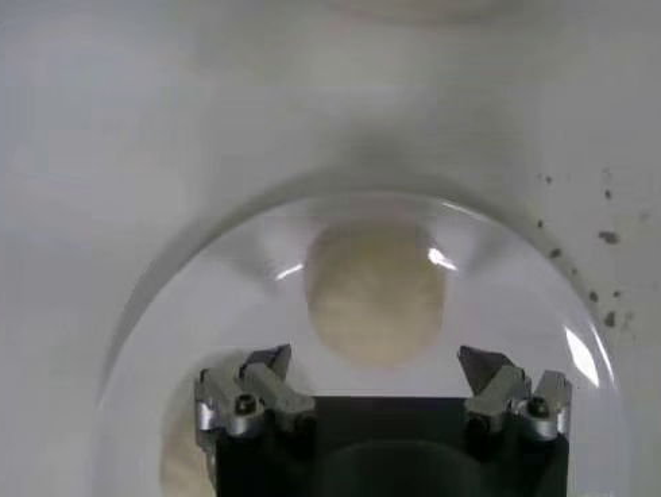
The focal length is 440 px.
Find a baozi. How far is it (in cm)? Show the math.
Location: (374, 292)
Edges: (379, 218), (379, 366)
Apparent size = 366 - 218 = 148 px
True size ~ 9.3 cm
Depth = focal length * true size / apparent size = 440 * 9.3 / 148 = 27.6 cm
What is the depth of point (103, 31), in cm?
26.7
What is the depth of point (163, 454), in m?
0.26
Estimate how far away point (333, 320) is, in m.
0.27
